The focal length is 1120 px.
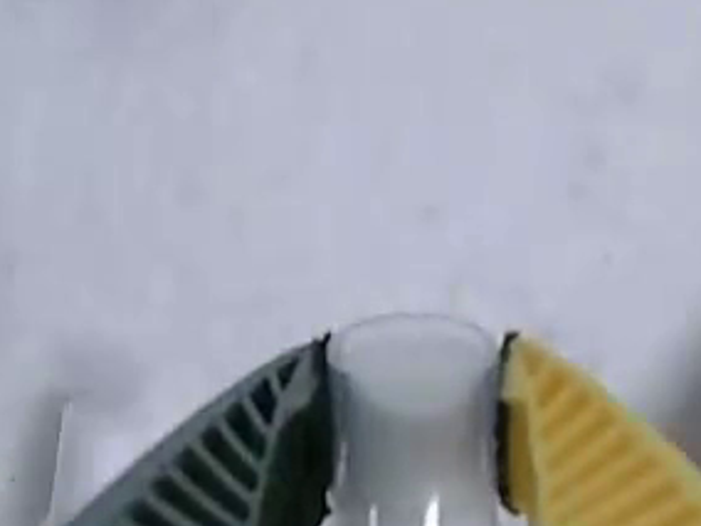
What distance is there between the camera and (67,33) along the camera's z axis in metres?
0.20

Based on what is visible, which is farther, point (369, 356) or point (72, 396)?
point (72, 396)

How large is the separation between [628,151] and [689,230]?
0.070ft

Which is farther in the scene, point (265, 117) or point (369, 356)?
point (265, 117)

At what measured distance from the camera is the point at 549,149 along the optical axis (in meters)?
0.21

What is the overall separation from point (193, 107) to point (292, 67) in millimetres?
20

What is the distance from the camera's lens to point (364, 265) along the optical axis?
22.0 cm

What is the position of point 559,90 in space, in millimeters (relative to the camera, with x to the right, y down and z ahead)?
(40, -33, 210)

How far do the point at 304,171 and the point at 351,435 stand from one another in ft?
0.31

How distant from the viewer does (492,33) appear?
206mm

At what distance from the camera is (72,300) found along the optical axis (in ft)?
0.72

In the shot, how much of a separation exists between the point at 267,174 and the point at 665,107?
0.256 feet

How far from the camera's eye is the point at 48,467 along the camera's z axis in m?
0.23

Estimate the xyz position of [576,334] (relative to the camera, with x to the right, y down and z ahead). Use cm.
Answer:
(4.6, 1.5, 22.6)

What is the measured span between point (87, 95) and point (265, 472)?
11.8cm

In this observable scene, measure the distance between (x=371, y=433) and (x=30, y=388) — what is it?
115mm

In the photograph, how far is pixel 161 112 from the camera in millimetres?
211

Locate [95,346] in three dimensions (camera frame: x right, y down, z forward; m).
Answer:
(-0.049, 0.016, 0.221)

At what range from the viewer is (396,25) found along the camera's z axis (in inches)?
8.09

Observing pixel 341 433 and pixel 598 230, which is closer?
pixel 341 433

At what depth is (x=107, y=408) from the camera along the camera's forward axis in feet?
0.74
